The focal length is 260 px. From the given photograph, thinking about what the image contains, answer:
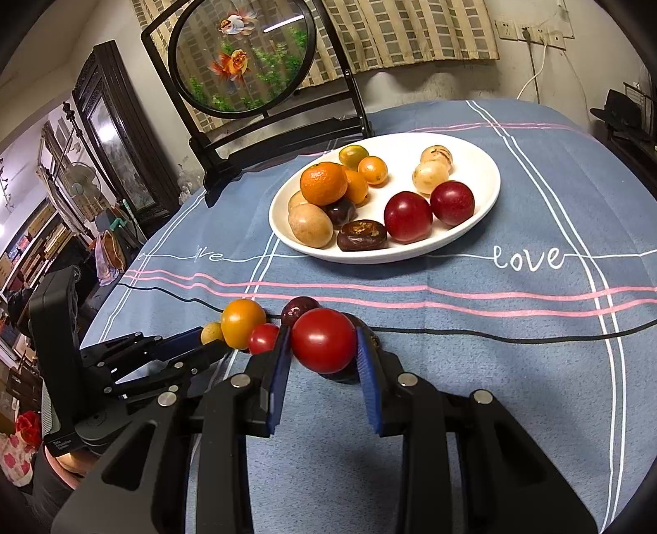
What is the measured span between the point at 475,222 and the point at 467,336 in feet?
0.27

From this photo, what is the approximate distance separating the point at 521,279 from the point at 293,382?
18.4 centimetres

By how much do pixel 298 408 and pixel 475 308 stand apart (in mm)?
138

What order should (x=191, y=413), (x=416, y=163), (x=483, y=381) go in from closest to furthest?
(x=191, y=413), (x=483, y=381), (x=416, y=163)

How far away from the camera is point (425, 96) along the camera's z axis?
0.80m

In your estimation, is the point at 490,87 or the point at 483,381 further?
the point at 490,87

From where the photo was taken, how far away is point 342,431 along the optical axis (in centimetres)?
13.1

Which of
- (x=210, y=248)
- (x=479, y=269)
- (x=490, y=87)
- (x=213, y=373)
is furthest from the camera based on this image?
(x=490, y=87)

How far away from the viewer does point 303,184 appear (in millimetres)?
231

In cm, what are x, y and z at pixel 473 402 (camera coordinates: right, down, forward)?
(4.5, 4.2, 6.1)

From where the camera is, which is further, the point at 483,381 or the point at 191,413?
the point at 483,381

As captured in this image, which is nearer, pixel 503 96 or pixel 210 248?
pixel 210 248

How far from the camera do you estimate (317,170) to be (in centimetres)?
22.4

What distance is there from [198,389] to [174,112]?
1533 millimetres

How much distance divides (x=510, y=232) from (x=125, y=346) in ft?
1.16

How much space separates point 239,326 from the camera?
0.18m

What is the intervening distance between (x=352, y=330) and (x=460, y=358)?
7.7 cm

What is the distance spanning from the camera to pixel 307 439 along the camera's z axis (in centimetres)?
13.3

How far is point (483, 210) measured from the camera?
0.17 metres

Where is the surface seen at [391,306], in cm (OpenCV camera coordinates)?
(4.6, 2.9, 18.1)

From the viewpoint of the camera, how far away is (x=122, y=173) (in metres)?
1.21

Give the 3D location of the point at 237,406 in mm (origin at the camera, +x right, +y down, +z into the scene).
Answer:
(-27, 42, 65)

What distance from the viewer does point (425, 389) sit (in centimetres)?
7.0
